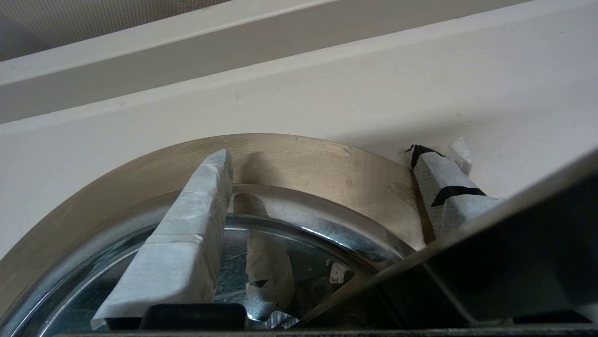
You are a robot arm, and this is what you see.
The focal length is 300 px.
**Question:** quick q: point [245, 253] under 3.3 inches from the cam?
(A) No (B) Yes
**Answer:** (A)

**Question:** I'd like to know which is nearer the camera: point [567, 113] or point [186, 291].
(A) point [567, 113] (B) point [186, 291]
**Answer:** (B)

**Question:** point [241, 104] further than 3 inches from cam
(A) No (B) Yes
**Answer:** (B)

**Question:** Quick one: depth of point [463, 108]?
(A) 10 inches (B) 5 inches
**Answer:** (B)

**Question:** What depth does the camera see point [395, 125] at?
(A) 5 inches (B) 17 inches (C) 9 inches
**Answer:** (A)

